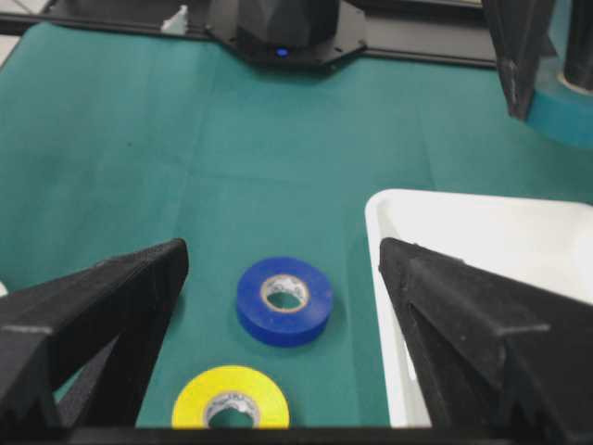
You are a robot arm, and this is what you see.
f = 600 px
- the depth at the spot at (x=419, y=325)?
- Approximately 5.2 inches.
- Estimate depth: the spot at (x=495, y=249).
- It's roughly 20.7 inches from the lens.
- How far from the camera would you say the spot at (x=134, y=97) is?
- I'd estimate 24.8 inches.
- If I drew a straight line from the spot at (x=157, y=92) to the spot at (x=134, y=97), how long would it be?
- Around 1.0 inches, point to point.
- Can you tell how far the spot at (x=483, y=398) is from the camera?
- The camera is 4.6 inches from the spot at (x=483, y=398).
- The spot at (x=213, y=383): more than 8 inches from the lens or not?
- Yes.
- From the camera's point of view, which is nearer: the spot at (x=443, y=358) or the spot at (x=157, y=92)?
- The spot at (x=443, y=358), I think.
